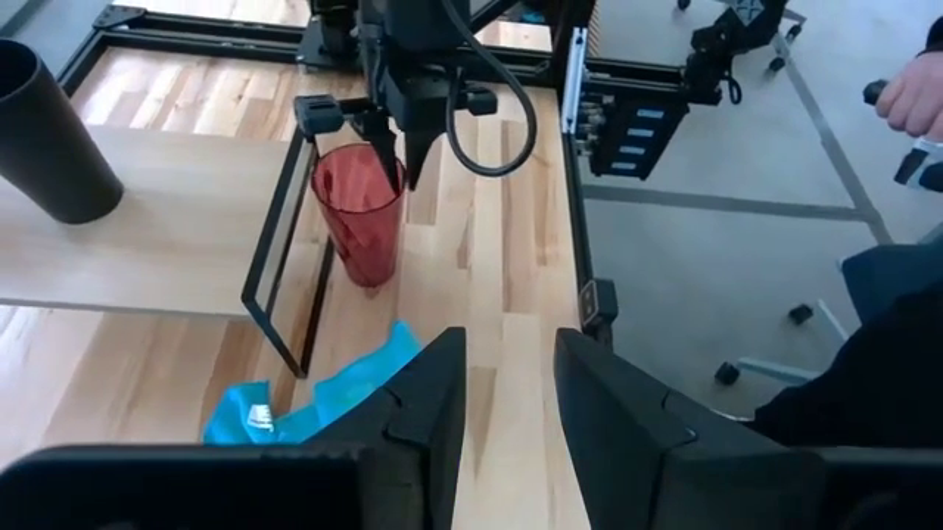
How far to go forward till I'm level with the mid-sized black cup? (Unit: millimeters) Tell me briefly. 265 mm from the fingertips.
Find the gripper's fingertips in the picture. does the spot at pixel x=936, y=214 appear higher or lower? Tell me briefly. The spot at pixel x=936, y=214 is higher in the picture.
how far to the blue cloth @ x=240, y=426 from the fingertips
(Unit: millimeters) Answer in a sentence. The fingertips are 429 mm from the blue cloth @ x=240, y=426.
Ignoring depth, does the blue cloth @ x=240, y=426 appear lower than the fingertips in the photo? Yes.
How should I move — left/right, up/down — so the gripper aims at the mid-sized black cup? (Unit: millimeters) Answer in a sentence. 330 mm to the left and 8 mm up should do it.
